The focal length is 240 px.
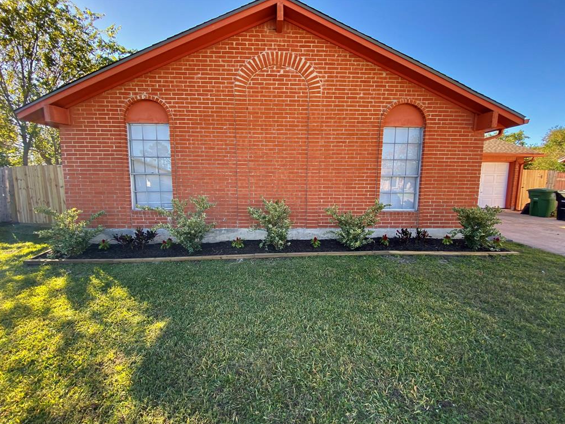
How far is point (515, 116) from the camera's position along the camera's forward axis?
223 inches

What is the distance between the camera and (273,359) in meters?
2.42

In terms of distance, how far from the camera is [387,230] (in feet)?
21.2

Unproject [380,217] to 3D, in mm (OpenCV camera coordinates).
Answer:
(2612, 144, 6454)

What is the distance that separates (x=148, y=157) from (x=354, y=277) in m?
5.66

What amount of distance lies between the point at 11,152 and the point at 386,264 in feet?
59.4

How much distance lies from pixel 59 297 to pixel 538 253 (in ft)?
31.2

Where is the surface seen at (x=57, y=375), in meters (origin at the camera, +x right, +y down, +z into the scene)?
(-2.07, 1.50, 2.23)

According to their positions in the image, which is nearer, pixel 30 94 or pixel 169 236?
pixel 169 236

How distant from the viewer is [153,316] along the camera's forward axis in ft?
10.4

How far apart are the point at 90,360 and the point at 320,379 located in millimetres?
2257

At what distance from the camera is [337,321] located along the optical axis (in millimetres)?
3044

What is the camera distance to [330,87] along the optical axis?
19.6ft

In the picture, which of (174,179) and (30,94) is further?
(30,94)

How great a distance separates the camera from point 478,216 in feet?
18.3

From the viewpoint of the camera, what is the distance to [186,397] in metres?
2.01

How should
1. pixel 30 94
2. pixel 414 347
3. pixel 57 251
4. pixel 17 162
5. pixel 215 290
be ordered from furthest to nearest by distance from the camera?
pixel 17 162
pixel 30 94
pixel 57 251
pixel 215 290
pixel 414 347

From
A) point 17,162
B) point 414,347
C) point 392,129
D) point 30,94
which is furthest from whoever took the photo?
point 17,162

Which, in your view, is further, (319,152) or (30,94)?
(30,94)

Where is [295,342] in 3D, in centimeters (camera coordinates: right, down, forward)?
(15, 143, 265)

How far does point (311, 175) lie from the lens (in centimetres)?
615

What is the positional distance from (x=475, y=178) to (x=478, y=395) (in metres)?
5.96

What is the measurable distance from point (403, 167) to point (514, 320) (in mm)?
4294
